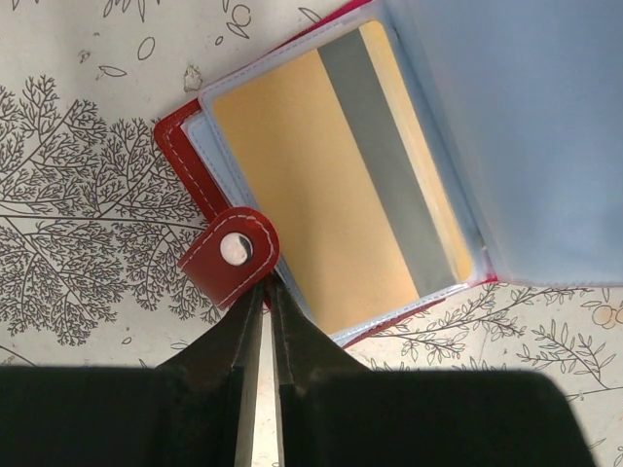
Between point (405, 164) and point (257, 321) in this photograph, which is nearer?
point (257, 321)

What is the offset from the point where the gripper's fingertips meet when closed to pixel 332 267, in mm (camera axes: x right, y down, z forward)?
(23, -9, -8)

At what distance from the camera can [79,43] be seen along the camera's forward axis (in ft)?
0.38

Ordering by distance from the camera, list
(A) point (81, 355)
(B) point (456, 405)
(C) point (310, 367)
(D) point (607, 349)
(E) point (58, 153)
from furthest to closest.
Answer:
(D) point (607, 349) > (A) point (81, 355) > (E) point (58, 153) > (C) point (310, 367) > (B) point (456, 405)

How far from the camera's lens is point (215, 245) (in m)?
0.12

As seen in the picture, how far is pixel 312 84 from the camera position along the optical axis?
0.12 meters

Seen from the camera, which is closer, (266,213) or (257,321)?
(257,321)

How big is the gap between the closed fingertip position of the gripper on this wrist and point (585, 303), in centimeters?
13.2

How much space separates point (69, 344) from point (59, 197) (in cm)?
5.4

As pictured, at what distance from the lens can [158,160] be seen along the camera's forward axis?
131mm

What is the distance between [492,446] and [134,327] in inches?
5.50

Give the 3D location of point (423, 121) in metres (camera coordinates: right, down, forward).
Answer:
(0.036, -0.036, 0.139)

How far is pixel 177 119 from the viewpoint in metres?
0.13

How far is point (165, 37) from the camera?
0.12 meters

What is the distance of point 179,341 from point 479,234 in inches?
4.52

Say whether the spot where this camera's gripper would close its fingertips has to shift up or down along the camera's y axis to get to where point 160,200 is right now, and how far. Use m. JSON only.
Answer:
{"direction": "up", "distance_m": 0.031}

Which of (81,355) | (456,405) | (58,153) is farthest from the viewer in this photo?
(81,355)

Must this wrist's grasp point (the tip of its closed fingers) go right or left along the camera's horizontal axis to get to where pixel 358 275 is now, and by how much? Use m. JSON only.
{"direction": "right", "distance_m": 0.031}

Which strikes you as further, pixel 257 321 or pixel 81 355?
pixel 81 355

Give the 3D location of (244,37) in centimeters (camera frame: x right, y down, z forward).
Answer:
(-2.1, -6.0, 12.6)

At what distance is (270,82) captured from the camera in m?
0.12

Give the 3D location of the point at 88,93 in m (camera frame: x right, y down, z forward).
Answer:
(-0.068, -0.043, 0.121)

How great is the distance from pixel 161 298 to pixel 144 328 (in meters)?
0.01

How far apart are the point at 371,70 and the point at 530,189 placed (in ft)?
0.23

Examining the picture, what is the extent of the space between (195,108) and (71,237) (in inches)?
2.36

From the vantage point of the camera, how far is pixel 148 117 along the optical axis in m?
0.13

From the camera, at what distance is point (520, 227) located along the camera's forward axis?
15.3cm
